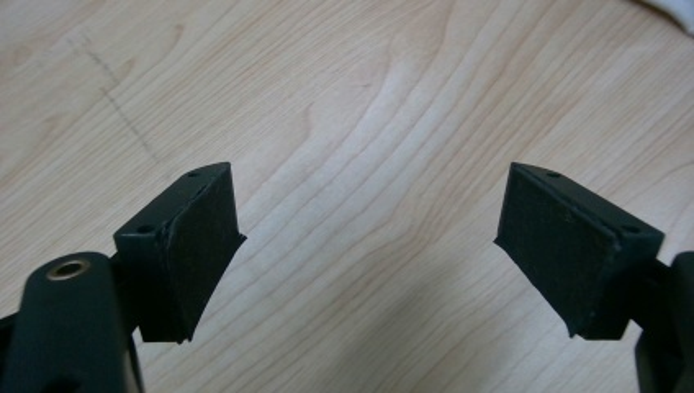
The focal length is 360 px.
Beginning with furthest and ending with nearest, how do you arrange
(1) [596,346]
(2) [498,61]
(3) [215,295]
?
(2) [498,61] > (3) [215,295] > (1) [596,346]

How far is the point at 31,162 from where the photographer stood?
0.574 ft

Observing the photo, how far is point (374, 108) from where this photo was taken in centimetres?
16.1

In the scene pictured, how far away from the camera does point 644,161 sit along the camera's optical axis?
0.14 metres

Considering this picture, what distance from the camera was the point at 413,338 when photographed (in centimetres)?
12.7

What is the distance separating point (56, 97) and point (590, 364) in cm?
27.1

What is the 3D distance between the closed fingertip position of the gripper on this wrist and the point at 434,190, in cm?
4.8

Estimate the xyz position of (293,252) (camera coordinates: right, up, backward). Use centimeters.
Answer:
(-2.2, -2.3, -14.3)

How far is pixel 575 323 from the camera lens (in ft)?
0.25

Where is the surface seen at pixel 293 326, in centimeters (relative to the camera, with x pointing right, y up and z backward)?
(-2.0, -4.9, -13.4)

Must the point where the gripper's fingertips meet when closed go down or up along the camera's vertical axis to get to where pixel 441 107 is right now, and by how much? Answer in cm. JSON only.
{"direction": "up", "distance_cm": 3.5}

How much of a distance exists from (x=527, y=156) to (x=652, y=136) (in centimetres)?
4.9

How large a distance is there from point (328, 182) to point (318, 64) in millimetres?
64

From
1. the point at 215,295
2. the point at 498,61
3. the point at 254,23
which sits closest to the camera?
the point at 215,295

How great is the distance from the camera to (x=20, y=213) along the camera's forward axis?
0.17m

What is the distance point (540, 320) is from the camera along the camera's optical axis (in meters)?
0.12

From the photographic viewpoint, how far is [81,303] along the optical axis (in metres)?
0.06

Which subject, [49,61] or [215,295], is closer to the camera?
[215,295]

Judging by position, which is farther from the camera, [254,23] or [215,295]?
[254,23]

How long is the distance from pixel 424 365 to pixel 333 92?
0.399 feet

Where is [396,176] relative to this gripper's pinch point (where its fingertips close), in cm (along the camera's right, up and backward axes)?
(1.6, 0.4, -4.1)

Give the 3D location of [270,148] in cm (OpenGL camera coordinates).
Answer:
(-3.5, 2.2, -16.1)

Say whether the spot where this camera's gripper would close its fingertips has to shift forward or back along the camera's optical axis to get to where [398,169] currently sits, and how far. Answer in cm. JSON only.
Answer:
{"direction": "forward", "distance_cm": 4.2}

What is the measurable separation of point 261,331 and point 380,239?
58 millimetres

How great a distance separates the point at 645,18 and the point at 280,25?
0.17 m

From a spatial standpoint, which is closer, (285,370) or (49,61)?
(285,370)

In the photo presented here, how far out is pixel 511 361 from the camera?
0.12 metres
